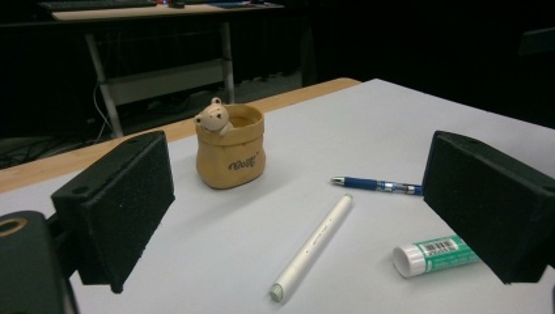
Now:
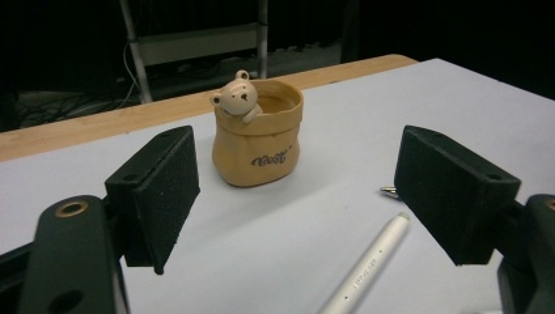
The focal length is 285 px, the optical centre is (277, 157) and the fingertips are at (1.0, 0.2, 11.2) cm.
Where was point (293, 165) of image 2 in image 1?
[262, 168]
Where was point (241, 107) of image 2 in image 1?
[217, 124]
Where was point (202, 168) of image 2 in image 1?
[187, 178]
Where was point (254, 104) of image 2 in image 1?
[227, 121]
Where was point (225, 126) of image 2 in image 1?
[206, 140]
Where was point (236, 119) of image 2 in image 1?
[214, 134]
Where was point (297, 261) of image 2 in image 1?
[269, 235]
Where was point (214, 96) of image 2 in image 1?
[196, 117]
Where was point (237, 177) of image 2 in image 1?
[217, 181]
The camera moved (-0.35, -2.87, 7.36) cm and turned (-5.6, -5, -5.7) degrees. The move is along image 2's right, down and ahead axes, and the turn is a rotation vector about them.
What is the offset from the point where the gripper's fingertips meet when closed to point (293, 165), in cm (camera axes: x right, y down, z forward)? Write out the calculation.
Same point in image 1: (262, 168)
Lens distortion: small
With the camera's turn undone = (262, 168) rotated by (5.6, 5, 5.7) degrees = (287, 140)
Shift in y = 140 - 165 = -25 px
Pixels from centre = 140 - 157 = -17 px
Depth = (focal length * move down - pixels from centre * move ahead) / shift = (285 * (-2.87) - (-17) * 7.36) / (-25) = (-817.95 - (-125.12)) / (-25) = -692.83 / (-25) = 27.7 cm
Right of the camera = (x - centre x) * depth / focal length = (293 - 277) * 27.7 / 285 = 1.6 cm
Down from the camera = (y - centre y) * depth / focal length = (165 - 157) * 27.7 / 285 = 0.8 cm
From the fingertips = (right, down, depth) - fingertips = (1.6, 0.8, 27.7) - (1.0, 0.2, 11.2) = (0.6, 0.6, 16.5) cm
Is that point where the fingertips would close? no
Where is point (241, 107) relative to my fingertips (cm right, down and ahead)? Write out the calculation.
Same point in image 1: (217, 124)
Lens distortion: small, but there's too little parallax to triangulate reliably
Depth ~ 21.0 cm
Right of the camera = (x - centre x) * depth / focal length = (241 - 277) * 21.0 / 285 = -2.7 cm
Down from the camera = (y - centre y) * depth / focal length = (107 - 157) * 21.0 / 285 = -3.7 cm
From the fingertips = (right, down, depth) - fingertips = (-2.7, -3.7, 21.0) - (1.0, 0.2, 11.2) = (-3.7, -3.9, 9.8) cm
Is that point where the fingertips would close? no
